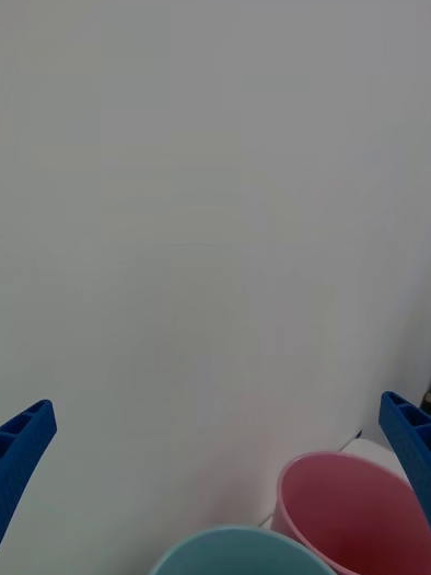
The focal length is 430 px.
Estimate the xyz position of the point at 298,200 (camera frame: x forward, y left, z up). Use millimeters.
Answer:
(471, -91, 95)

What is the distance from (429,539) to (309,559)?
0.467 feet

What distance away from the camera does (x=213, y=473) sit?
512mm

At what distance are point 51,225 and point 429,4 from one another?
593 millimetres

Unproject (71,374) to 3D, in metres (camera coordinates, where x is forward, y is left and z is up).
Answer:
(0.316, 0.105, -0.063)

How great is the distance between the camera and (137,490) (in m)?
0.413

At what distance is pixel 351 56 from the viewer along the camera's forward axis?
0.465 m

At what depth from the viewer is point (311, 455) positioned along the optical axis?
0.479 meters

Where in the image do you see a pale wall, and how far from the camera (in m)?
(212, 175), 0.363 m

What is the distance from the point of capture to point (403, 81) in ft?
1.886

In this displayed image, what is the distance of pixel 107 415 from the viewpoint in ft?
1.166

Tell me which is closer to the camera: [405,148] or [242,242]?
[242,242]

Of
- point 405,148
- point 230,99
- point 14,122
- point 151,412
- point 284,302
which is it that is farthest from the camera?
point 405,148

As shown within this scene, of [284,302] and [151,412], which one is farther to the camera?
[284,302]

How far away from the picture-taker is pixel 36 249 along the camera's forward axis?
0.268m

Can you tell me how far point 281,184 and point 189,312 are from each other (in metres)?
0.164

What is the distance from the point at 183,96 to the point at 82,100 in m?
0.083

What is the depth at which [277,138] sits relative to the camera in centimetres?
41.1
